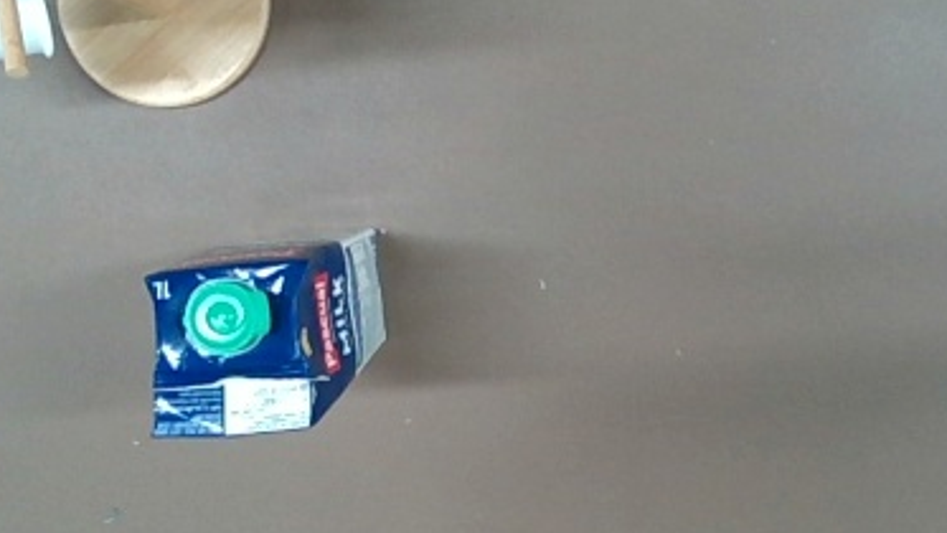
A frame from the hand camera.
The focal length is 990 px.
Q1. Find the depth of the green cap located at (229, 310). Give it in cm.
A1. 41.0 centimeters.

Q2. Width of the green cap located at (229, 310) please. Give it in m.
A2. 0.036 meters.

